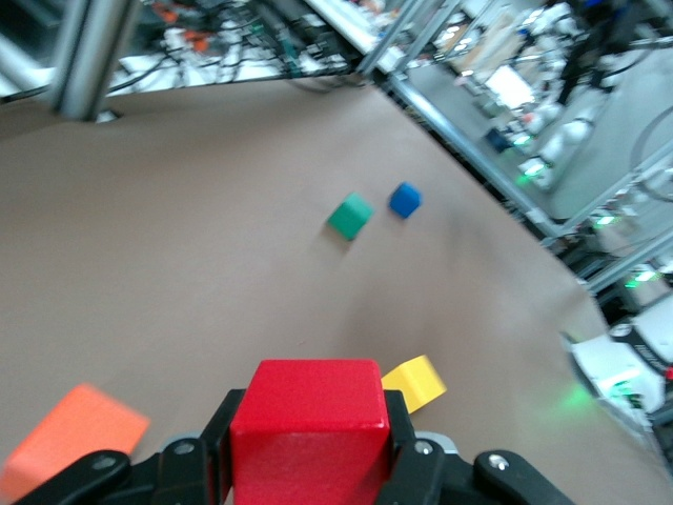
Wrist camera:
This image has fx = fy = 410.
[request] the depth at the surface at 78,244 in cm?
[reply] About 36.2 cm.
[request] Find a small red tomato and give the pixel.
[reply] Not found.
